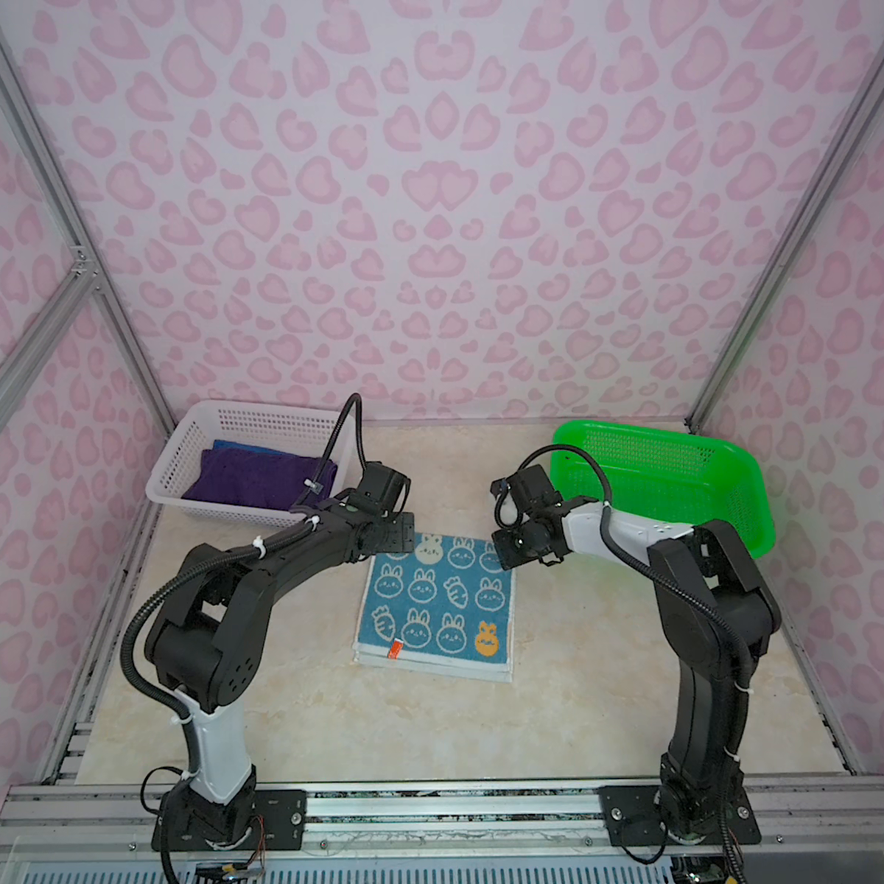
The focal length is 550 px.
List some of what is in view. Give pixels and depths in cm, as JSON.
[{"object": "blue towel", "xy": [218, 443], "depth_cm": 116.8}, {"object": "purple towel", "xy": [227, 476], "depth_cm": 108.4}, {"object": "aluminium base rail", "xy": [22, 819], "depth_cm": 76.7}]
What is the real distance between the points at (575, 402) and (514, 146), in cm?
56.0
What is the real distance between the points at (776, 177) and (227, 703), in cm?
107.5
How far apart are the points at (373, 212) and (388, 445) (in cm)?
47.0
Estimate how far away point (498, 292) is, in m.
1.030
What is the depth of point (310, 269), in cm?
99.0
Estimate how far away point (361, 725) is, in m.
0.835
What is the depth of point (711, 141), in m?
0.837
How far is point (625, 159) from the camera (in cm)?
86.2
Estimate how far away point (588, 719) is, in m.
0.836
